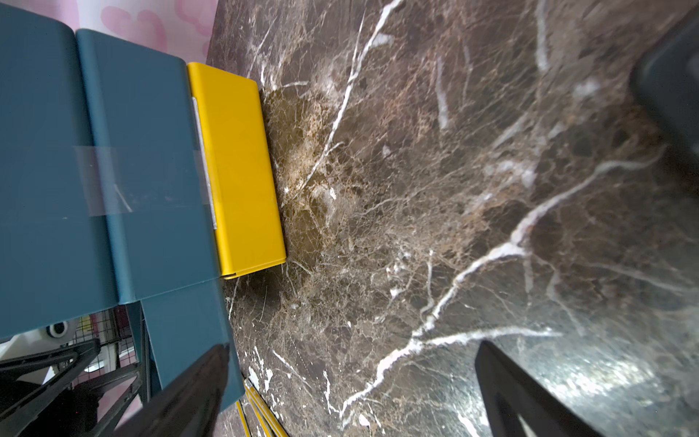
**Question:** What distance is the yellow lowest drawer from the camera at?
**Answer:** 10 inches

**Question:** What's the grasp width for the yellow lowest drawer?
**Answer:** 3 inches

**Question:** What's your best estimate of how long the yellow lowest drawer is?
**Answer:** 8 inches

